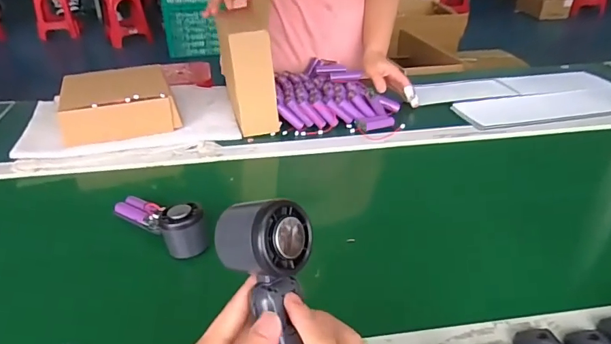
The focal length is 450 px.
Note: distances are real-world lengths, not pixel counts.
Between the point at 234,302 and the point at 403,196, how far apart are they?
102.4cm

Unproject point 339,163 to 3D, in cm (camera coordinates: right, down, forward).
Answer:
(9.1, -2.4, 125.3)

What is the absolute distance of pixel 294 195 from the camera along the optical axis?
127.1 centimetres

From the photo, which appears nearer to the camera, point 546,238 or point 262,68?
point 262,68

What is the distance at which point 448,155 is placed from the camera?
4.032 ft

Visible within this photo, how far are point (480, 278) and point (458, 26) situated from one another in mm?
994

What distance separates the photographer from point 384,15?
1.03 m

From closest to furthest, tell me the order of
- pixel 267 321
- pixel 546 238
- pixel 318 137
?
pixel 267 321 → pixel 318 137 → pixel 546 238

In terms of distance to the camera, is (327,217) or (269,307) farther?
(327,217)

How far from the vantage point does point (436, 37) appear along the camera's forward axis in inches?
70.54

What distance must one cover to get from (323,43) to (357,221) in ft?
1.78

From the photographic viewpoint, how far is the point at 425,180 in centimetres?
127.0

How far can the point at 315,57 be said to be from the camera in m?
1.02

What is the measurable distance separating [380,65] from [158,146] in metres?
0.48

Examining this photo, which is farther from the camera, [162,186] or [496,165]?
[496,165]

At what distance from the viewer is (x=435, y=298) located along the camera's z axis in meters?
1.34

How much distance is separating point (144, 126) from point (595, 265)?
105.5 centimetres

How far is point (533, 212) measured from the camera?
116.8 centimetres

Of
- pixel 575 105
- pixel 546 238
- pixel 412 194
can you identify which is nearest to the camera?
pixel 575 105

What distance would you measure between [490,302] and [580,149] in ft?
1.55

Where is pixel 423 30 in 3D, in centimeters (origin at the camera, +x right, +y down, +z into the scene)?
(45.2, -54.1, 178.5)

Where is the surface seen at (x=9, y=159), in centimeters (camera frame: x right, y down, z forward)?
(-49.3, -2.0, 72.9)

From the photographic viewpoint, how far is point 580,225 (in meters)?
1.09
